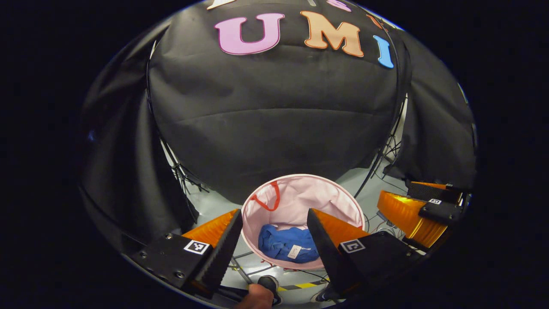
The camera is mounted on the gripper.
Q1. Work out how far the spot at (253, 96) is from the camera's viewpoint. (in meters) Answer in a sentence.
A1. It's about 0.495 meters away.

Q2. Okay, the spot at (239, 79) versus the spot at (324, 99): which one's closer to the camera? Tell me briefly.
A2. The spot at (239, 79), it seems.

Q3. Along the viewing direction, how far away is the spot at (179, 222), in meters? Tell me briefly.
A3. Depth: 0.533 meters.

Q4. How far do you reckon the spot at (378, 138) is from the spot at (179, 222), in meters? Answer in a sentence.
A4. My estimate is 1.294 meters.

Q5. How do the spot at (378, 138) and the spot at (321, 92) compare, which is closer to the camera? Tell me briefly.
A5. Should be the spot at (321, 92).

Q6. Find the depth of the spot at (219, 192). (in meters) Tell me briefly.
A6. About 0.791 meters from the camera.

